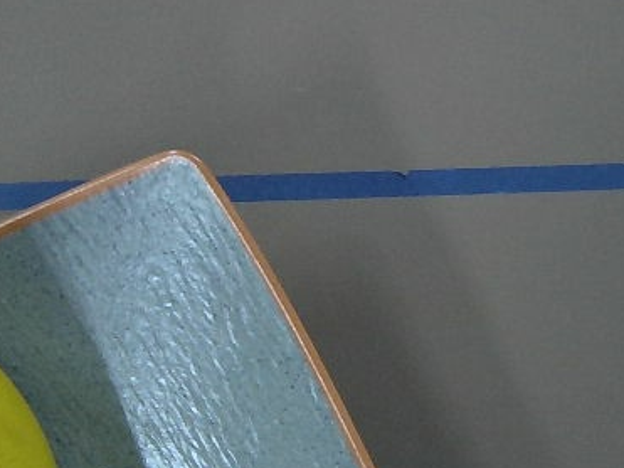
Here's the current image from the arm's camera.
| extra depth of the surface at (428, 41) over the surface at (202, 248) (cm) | 5.6 |
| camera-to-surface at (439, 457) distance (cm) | 29.9 |
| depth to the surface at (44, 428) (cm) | 26.1 |
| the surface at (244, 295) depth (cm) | 24.2 |
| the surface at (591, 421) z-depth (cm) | 29.6 |
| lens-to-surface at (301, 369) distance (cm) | 24.1 |
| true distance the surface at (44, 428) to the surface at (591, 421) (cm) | 19.6 |
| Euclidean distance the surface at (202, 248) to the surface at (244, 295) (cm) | 1.9 |
